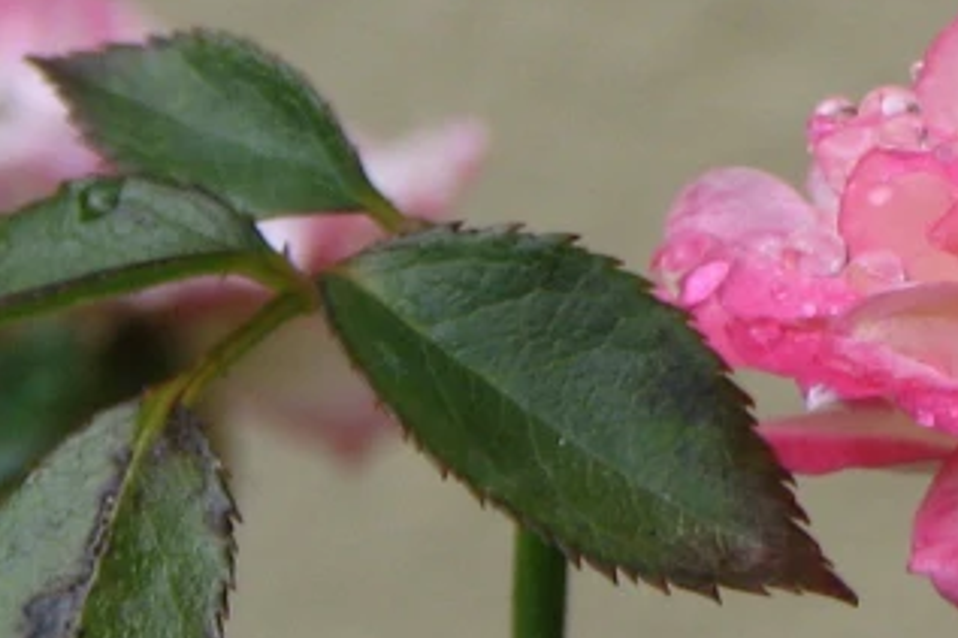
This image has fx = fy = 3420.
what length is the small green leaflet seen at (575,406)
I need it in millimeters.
22 millimeters
